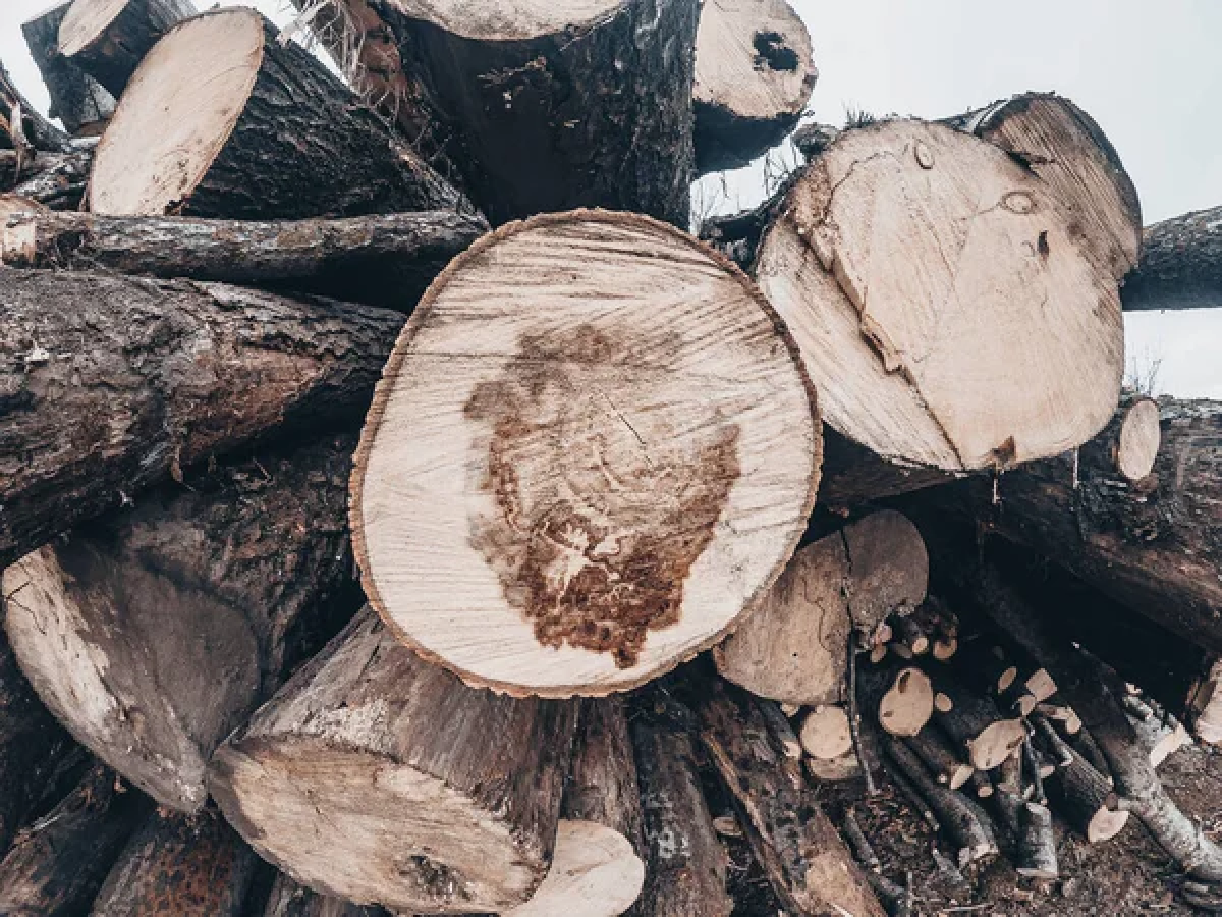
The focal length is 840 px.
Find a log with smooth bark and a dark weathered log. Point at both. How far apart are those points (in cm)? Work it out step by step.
Log with smooth bark: pixel (583, 459), depth ≈ 77.8 cm
Dark weathered log: pixel (251, 135), depth ≈ 106.7 cm
Offset in the image plane ≈ 59.8 cm
Depth offset = 106.7 − 77.8 = 28.9 cm
Distance = √(offset in the image plane² + depth offset²) = √(59.8² + 28.9²) = 66.4 cm
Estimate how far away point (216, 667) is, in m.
0.924
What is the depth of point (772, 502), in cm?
81.7
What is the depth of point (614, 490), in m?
0.783
